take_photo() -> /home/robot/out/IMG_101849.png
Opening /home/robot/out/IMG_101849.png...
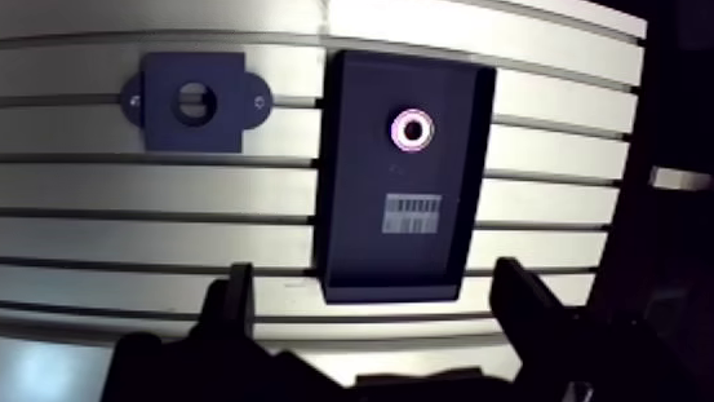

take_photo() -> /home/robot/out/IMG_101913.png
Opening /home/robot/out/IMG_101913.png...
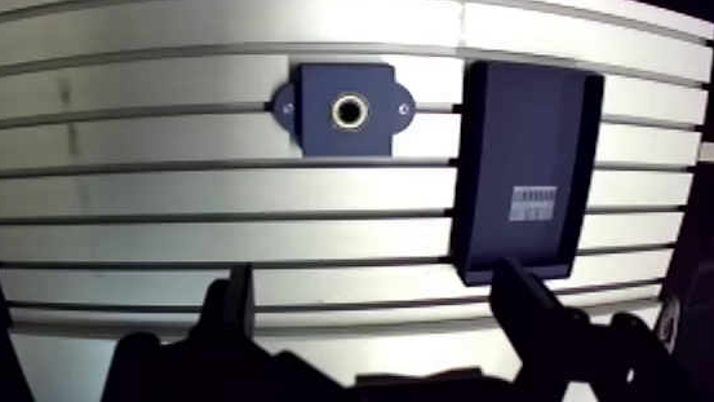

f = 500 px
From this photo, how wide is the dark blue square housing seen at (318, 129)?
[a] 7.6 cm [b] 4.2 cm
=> a
